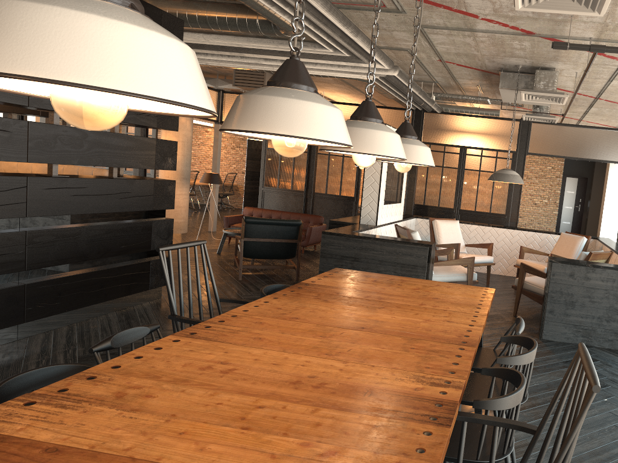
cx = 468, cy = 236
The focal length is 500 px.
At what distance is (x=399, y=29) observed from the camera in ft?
18.3

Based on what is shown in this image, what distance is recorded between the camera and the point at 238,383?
1.58 m

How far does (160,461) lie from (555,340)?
4287 millimetres

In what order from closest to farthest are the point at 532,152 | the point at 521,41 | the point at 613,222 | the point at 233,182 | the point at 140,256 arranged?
the point at 140,256 < the point at 521,41 < the point at 532,152 < the point at 613,222 < the point at 233,182

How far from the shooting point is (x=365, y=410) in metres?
1.49

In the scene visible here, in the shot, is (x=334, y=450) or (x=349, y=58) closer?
(x=334, y=450)

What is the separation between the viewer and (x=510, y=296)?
6.93 meters

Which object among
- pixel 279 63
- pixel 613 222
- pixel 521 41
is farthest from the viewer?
pixel 613 222

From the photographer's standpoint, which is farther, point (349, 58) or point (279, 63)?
point (279, 63)

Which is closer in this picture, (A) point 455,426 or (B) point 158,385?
(B) point 158,385

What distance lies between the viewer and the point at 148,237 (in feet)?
15.5

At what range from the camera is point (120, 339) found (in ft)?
6.79

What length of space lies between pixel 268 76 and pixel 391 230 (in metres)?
4.12

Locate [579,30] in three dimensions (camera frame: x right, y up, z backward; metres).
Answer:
(1.09, 2.04, -4.95)

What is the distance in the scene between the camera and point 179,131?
29.3 ft

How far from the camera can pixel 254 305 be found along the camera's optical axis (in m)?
2.44

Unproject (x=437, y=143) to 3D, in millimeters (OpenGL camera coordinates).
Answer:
(-574, 1705, -9217)

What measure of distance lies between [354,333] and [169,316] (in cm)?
94

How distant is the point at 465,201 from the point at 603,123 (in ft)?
11.7

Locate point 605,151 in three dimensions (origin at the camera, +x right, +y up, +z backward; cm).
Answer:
(244, 151, -892)

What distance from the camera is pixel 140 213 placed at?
4.68 m

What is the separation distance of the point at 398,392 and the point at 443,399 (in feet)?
0.49

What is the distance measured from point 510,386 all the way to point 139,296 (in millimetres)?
4007
